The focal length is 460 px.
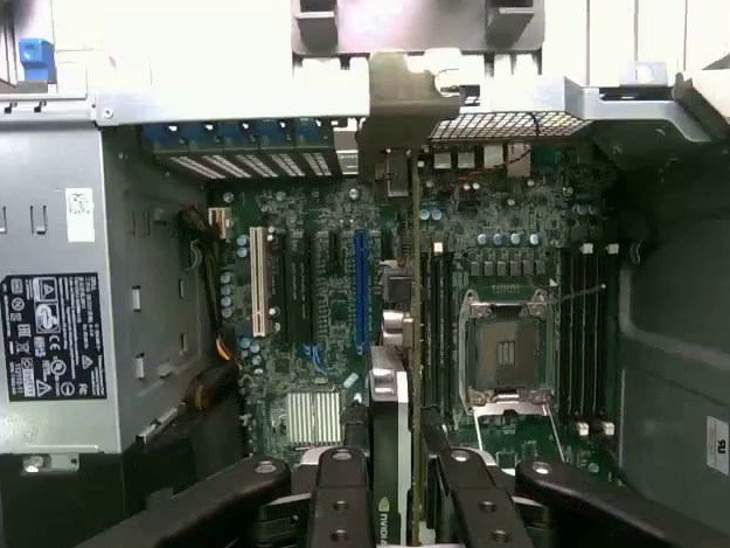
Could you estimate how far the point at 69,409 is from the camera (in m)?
0.23

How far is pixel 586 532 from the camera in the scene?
89 mm

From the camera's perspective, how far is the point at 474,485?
0.302 ft

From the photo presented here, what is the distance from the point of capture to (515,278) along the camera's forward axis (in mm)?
369

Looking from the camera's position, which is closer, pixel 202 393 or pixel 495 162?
pixel 202 393

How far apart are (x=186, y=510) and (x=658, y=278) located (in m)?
0.34

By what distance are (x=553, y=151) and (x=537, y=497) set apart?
32.0cm

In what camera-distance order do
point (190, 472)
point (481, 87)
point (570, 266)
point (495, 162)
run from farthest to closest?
point (570, 266) → point (495, 162) → point (190, 472) → point (481, 87)

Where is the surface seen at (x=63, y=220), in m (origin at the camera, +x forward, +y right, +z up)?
(0.223, -0.147, 0.026)

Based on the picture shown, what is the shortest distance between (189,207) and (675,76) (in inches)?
11.33

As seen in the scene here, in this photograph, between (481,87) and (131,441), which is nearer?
(481,87)

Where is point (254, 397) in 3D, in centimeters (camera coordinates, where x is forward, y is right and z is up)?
(37.4, -9.1, -10.1)

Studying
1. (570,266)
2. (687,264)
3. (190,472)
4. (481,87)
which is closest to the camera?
(481,87)

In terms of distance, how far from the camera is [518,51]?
0.38m

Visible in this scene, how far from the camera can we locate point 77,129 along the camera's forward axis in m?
0.22

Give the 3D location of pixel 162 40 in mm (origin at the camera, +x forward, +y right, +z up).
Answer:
(375, -165, 191)

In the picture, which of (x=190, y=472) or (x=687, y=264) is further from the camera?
(x=687, y=264)

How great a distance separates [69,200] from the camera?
0.729 ft

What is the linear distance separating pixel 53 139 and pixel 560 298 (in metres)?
0.35

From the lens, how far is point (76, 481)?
23.0 cm

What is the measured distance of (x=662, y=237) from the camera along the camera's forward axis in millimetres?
316

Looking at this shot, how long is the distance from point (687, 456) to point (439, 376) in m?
0.17

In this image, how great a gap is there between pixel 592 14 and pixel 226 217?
341 millimetres
